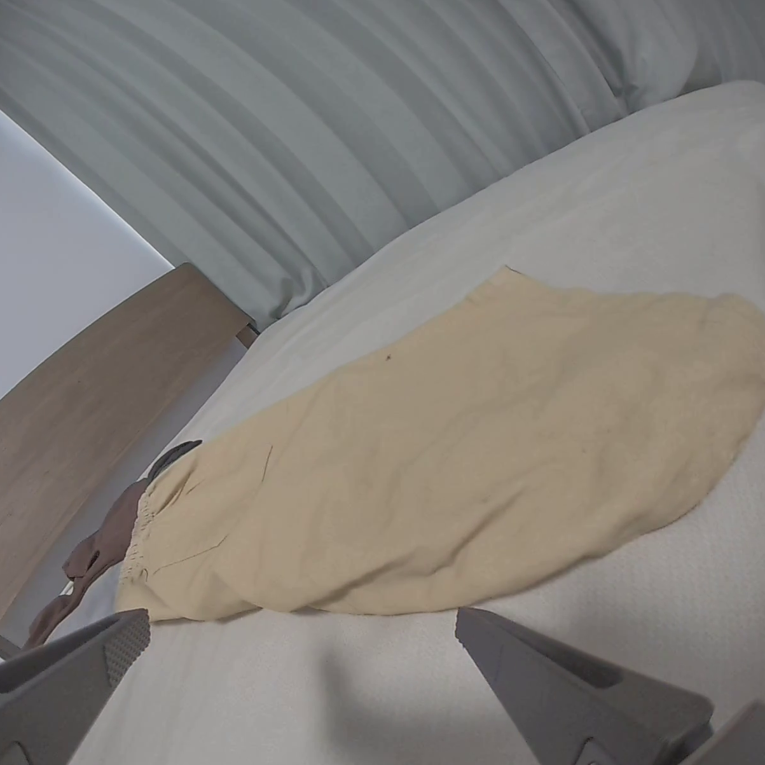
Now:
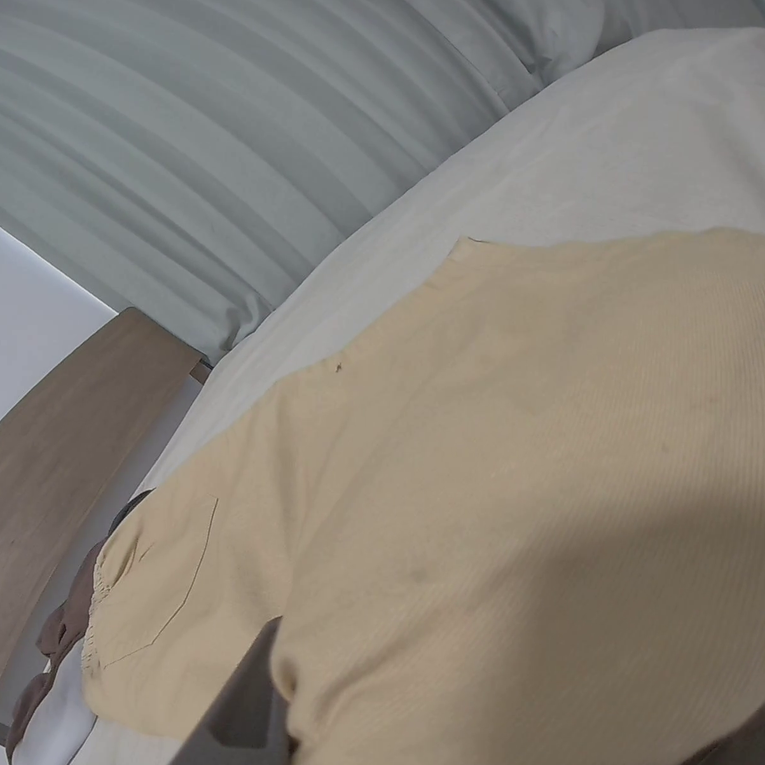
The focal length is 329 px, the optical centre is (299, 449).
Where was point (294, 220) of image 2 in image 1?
[360, 203]
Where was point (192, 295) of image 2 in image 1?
[249, 260]
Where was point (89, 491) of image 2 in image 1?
[126, 434]
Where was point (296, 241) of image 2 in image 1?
[360, 223]
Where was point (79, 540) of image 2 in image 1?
[111, 479]
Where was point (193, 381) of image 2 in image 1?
[239, 343]
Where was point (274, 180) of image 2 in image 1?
[347, 160]
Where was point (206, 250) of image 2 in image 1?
[269, 218]
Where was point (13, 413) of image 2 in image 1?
[62, 351]
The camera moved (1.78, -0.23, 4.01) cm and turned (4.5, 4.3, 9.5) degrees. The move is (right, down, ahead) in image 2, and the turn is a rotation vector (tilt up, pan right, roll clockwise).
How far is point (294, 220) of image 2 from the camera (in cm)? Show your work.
Match in image 1: (360, 203)
Lens distortion: too large to triangulate
Estimated depth ≈ 91.6 cm
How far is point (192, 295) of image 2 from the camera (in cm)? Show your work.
Match in image 1: (249, 260)
Lens distortion: too large to triangulate
Estimated depth ≈ 115.5 cm
